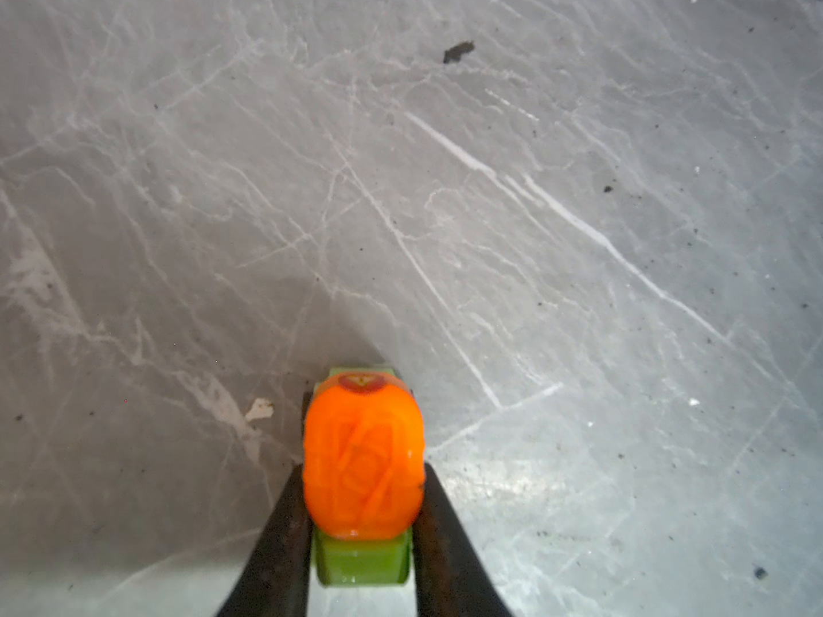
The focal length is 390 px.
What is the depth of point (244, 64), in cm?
11.1
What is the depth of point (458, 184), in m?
0.117
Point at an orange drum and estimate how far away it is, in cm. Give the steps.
Pixel: (362, 426)
Edges: (304, 455), (422, 455)
Apparent size = 422 - 304 = 118 px
Actual size ≈ 2.4 cm
Depth = focal length * actual size / apparent size = 390 * 2.4 / 118 = 7.9 cm
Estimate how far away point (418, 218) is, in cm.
11.6
